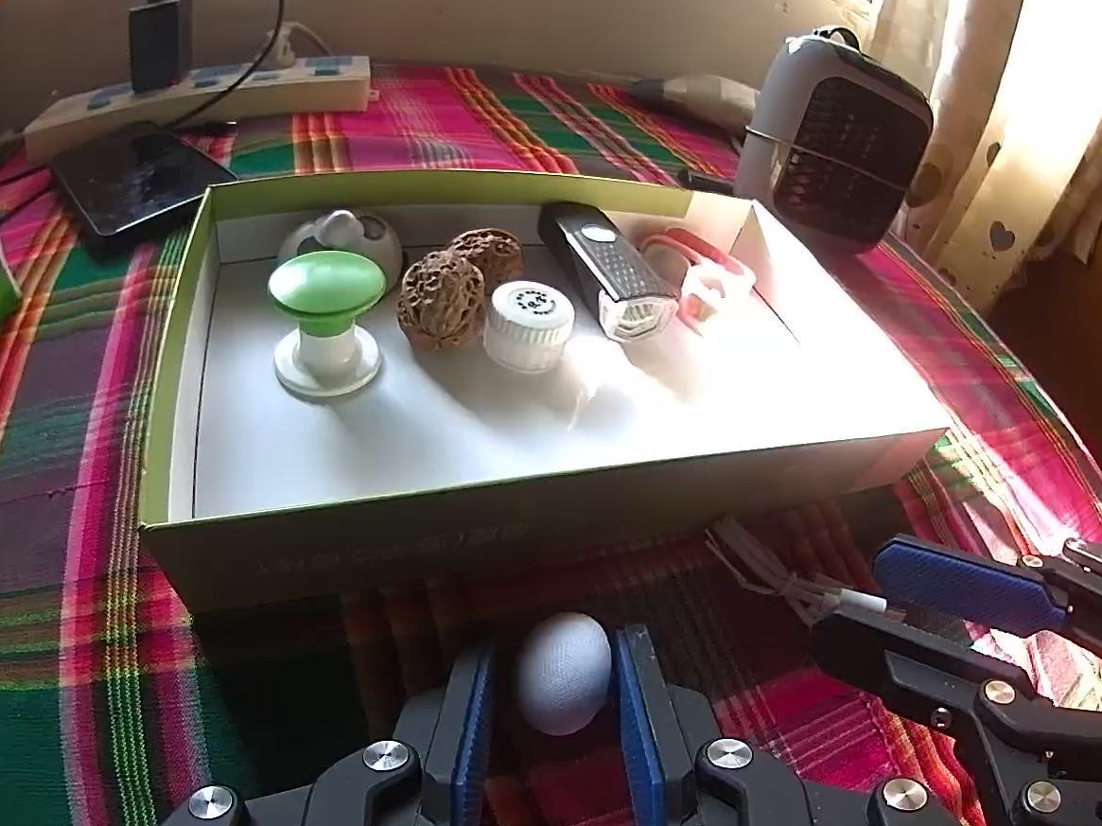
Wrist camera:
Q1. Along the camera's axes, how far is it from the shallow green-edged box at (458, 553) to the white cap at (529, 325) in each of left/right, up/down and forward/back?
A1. 0.014 m to the right, 0.063 m up and 0.042 m forward.

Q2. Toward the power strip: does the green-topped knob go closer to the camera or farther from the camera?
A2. Farther.

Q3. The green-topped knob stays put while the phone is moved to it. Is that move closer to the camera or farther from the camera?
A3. Closer.

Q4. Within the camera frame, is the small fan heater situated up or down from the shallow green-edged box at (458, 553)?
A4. Up.

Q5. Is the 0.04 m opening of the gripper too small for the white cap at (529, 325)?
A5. No.

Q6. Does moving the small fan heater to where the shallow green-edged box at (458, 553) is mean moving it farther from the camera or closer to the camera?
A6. Closer.

